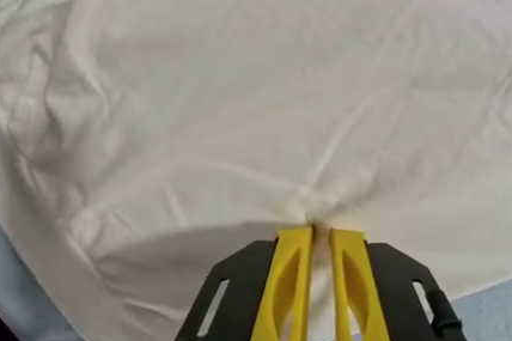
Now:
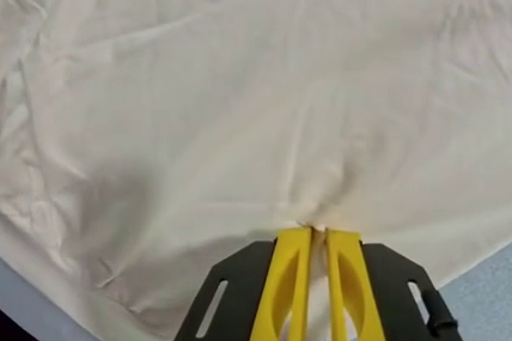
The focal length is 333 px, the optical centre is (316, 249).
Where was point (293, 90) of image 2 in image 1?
[361, 86]
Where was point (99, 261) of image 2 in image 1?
[76, 187]
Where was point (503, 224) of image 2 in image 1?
[488, 268]
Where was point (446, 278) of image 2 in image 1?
hidden
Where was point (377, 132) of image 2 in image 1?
[417, 152]
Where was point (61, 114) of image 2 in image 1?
[107, 11]
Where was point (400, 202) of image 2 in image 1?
[412, 222]
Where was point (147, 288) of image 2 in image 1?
[118, 234]
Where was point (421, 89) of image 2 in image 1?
[466, 129]
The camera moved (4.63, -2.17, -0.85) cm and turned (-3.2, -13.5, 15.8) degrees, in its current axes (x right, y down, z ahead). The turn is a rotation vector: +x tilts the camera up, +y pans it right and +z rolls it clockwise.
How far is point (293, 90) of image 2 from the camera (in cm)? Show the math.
In image 1: (361, 86)
Lens distortion: too large to triangulate
Depth by eye ≈ 15.9 cm
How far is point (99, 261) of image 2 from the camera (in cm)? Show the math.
In image 1: (76, 187)
Lens distortion: too large to triangulate
Depth by eye ≈ 22.0 cm
